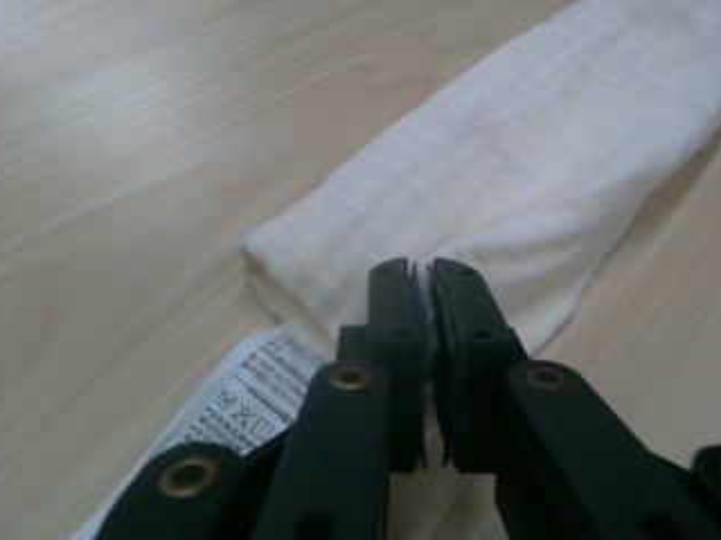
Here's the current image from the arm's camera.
Q1. How far away from the viewer does the printed care label located at (x=260, y=394) sit?
A: 1.3 centimetres B: 4.7 centimetres C: 2.5 centimetres D: 9.0 centimetres
A1. D

Q2. The printed care label located at (x=260, y=394) from the cloth located at (x=575, y=147), distance?
A: 25.5 centimetres B: 37.0 centimetres C: 17.6 centimetres D: 12.1 centimetres
A2. D

Q3. farther from camera: pixel (x=257, y=257) or the cloth located at (x=575, y=147)?
A: the cloth located at (x=575, y=147) B: pixel (x=257, y=257)
A3. A

Q4. How far does the camera sit from pixel (x=681, y=352)?
A: 12.0 centimetres B: 22.6 centimetres
A4. A

Q5. How far off is pixel (x=255, y=487) from whoever took this picture?
A: 6.2 centimetres B: 3.2 centimetres
A5. A

